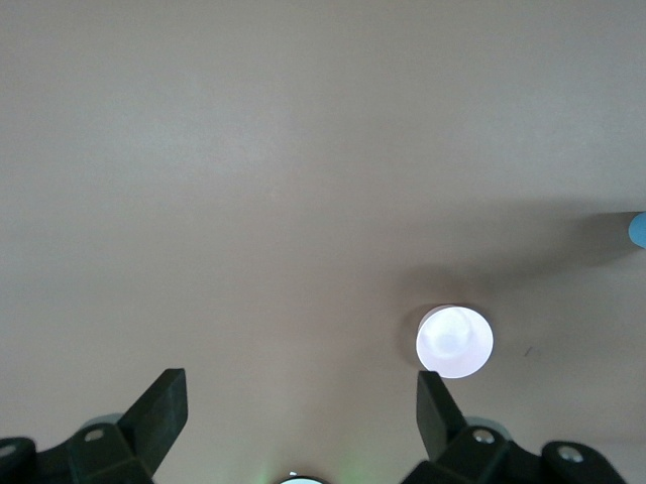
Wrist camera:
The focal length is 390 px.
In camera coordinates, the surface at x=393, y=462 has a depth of 694 mm.
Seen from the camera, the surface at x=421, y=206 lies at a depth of 615 mm.
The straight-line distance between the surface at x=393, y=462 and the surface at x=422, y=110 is 602 mm.
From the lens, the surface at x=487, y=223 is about 617 mm away.
